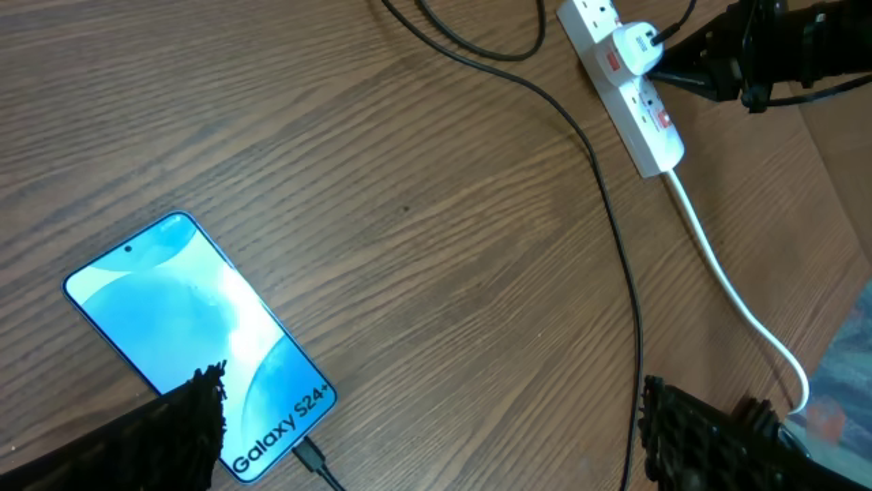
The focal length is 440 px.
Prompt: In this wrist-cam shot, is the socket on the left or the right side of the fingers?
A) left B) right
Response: B

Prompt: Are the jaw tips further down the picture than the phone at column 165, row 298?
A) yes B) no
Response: A

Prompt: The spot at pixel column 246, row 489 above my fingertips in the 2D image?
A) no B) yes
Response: A

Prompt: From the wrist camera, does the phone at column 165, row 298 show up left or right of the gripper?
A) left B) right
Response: A

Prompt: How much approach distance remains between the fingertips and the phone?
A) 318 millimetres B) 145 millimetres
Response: B

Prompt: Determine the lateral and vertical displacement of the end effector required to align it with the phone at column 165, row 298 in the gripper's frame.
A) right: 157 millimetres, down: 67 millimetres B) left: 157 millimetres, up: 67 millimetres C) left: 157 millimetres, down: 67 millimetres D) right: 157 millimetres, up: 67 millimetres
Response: C

